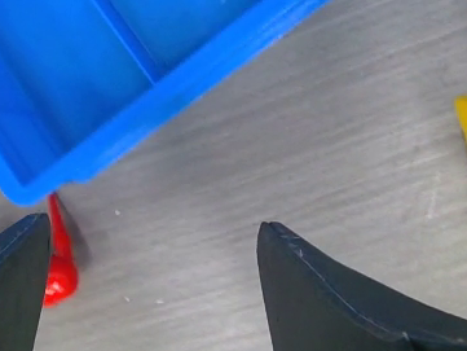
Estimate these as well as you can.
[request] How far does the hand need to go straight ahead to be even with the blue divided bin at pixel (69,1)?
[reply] 21.1 centimetres more.
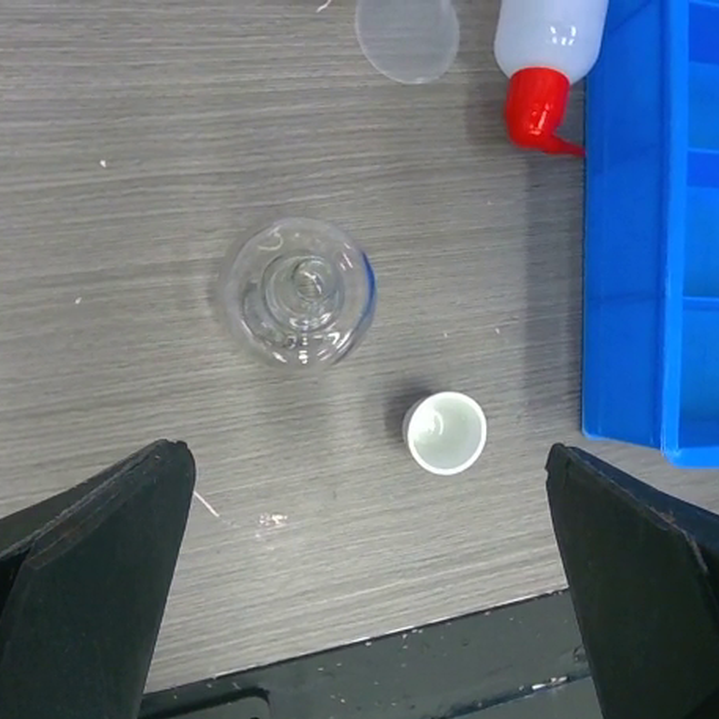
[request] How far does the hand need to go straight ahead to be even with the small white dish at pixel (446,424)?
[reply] 12.3 centimetres more.
